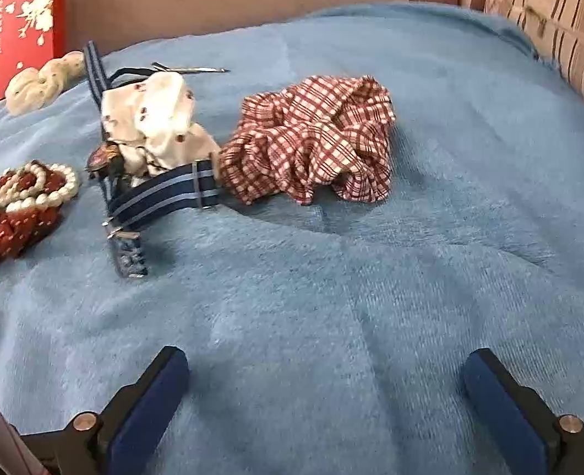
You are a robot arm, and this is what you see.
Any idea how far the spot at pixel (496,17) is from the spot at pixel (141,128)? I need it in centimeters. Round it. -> distance from the spot at pixel (496,17) to the spot at pixel (141,128) is roughly 49 centimeters
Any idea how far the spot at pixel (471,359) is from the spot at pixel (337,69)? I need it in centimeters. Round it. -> distance from the spot at pixel (471,359) to the spot at pixel (337,69) is roughly 24 centimeters
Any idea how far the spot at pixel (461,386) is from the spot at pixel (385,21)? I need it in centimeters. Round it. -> distance from the spot at pixel (461,386) to the spot at pixel (385,21) is roughly 44 centimeters
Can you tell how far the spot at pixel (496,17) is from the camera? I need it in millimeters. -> The depth of the spot at pixel (496,17) is 343 millimeters.
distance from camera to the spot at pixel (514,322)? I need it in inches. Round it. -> The z-distance from the camera to the spot at pixel (514,322) is 4 inches.
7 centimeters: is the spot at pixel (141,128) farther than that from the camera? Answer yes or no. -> Yes
